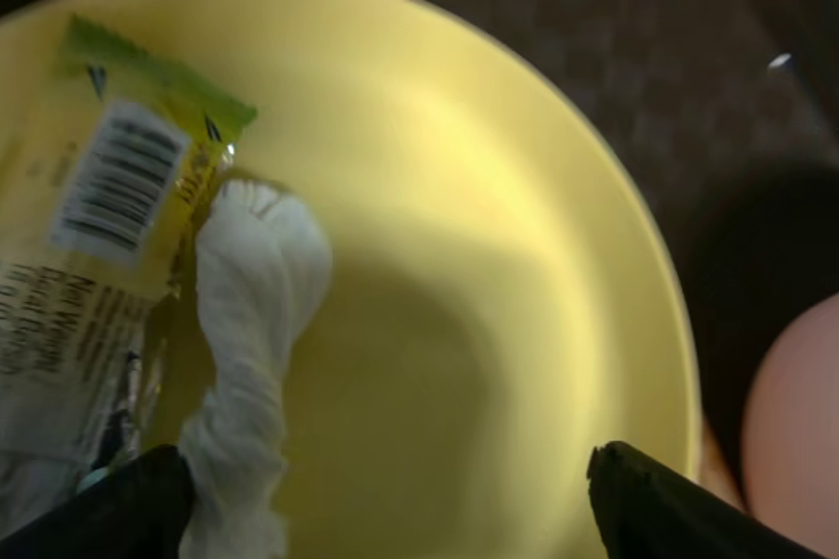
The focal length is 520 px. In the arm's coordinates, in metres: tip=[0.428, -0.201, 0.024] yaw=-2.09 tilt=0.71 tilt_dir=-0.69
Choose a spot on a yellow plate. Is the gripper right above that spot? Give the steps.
Yellow plate: at (496, 352)
Spot straight below the gripper: (366, 460)
Gap right in the picture ≈ 0.032 m
Gap up in the picture ≈ 0.026 m
Picture right, in the arm's axes = (cos(yaw), sin(yaw)) = (cos(-2.09), sin(-2.09)) = (-0.496, -0.868)
Picture up, in the arm's axes = (-sin(yaw), cos(yaw)) = (0.868, -0.496)
Move = gap right × picture right + gap up × picture up = 0.032 × (-0.496, -0.868) + 0.026 × (0.868, -0.496) = (0.007, -0.041) m
Goal = tip + move = (0.428, -0.201) + (0.007, -0.041) = (0.435, -0.242) m
Length of the move = √(0.007² + (-0.041)²) = 0.042 m
Lined up (within 0.02 m)? 0.042 ≥ 0.02, so no
